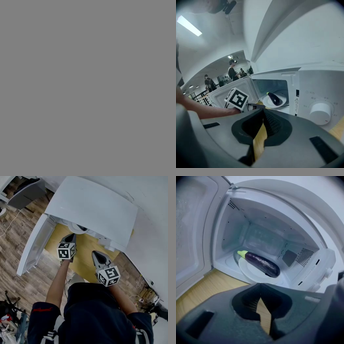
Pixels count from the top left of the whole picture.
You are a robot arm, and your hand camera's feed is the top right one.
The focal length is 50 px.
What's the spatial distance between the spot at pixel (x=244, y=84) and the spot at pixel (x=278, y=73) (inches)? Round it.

11 inches.

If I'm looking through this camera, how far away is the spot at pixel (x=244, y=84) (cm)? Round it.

36 centimetres.

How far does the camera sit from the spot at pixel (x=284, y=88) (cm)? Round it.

43 centimetres.

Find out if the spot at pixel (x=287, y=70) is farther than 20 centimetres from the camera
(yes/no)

No.

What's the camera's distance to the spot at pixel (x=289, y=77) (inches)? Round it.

5 inches.

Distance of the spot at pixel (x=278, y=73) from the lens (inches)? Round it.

6 inches.

